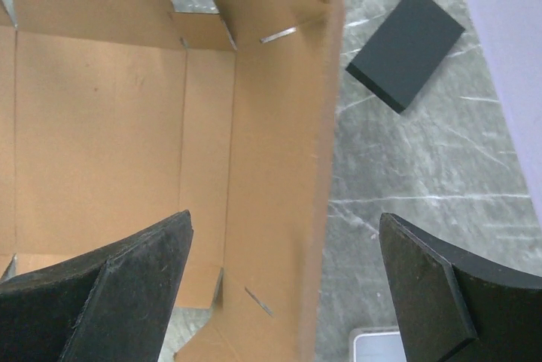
the box at <135, 128> lateral displacement relative to the gripper = left: 18.3 cm
the box at <135, 128> forward separation from the gripper tips along the gripper's pointing direction = 20.6 cm
